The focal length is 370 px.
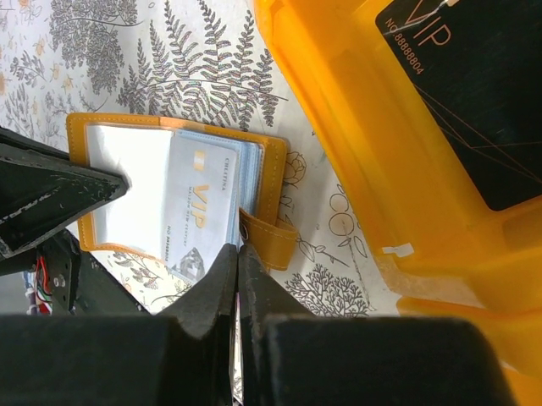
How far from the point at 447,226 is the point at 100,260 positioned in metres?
0.30

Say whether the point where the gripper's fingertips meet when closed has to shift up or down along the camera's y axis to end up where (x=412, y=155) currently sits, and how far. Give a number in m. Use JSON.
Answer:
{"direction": "up", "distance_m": 0.036}

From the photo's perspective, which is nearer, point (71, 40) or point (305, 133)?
point (305, 133)

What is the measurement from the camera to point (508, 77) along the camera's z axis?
0.405 ft

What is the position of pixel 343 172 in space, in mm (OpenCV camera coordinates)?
(25, -11, 132)

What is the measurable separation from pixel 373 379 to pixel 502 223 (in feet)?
0.38

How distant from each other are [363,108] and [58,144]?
1.116ft

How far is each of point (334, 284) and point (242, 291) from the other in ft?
0.31

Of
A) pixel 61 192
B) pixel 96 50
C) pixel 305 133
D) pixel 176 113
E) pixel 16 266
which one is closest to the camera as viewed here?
pixel 305 133

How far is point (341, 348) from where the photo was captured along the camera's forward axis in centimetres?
3.2

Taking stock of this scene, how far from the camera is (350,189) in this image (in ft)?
0.43

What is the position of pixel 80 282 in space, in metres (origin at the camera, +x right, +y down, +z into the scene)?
(-0.196, 0.081, 0.358)

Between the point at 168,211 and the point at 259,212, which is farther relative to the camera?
the point at 168,211

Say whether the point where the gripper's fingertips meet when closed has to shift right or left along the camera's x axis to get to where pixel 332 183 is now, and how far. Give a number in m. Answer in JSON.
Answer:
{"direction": "right", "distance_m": 0.042}

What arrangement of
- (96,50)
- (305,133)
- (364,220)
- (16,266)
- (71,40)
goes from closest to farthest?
(364,220), (305,133), (96,50), (71,40), (16,266)

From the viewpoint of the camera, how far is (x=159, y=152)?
22.2cm

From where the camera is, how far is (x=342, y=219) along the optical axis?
0.17m

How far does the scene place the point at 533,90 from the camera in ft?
0.39

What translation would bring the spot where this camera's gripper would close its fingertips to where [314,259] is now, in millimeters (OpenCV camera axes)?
(35, 8, 37)

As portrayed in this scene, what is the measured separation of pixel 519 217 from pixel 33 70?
0.45m

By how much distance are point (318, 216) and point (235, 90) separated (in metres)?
0.09

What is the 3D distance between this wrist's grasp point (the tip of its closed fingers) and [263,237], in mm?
36

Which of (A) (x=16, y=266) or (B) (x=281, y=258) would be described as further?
(A) (x=16, y=266)

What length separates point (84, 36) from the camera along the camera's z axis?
302mm

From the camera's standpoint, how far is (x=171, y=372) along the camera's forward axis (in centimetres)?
3.2

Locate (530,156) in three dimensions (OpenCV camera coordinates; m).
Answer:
(0.082, -0.015, 0.122)

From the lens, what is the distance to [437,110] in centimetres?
13.6
